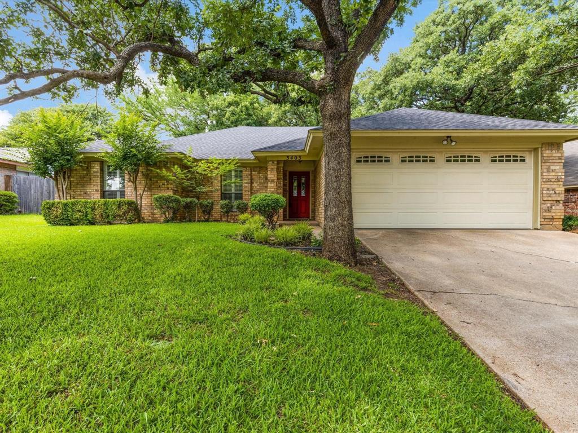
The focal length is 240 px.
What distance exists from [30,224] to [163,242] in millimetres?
6351

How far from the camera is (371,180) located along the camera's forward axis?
7.05 meters

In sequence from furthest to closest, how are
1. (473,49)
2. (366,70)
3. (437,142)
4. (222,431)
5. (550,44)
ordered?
1. (366,70)
2. (473,49)
3. (550,44)
4. (437,142)
5. (222,431)

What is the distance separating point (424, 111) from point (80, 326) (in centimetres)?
1021

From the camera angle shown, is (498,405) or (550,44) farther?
(550,44)

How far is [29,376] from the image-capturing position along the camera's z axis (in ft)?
4.67

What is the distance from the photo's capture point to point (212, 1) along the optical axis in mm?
5168

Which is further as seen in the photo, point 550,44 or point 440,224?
point 550,44

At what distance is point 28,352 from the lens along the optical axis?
5.30ft

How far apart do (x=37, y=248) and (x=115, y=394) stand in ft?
13.5

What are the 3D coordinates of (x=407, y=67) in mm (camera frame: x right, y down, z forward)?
(7916, -9947, 16031)

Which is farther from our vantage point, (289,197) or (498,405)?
(289,197)

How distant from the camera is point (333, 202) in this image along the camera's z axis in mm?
4000

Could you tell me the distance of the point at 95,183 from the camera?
379 inches

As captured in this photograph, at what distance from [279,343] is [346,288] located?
129 centimetres

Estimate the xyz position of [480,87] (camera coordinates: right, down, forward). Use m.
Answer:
(10.30, -6.99, 12.98)

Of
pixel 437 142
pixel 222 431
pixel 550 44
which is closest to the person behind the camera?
pixel 222 431

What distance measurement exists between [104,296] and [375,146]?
6942 millimetres

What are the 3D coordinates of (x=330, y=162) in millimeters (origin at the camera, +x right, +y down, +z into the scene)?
(690, -906, 4004)

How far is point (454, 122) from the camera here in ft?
22.8

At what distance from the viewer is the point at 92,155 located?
909 centimetres

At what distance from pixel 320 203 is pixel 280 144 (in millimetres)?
3099

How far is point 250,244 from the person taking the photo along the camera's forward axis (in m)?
4.81
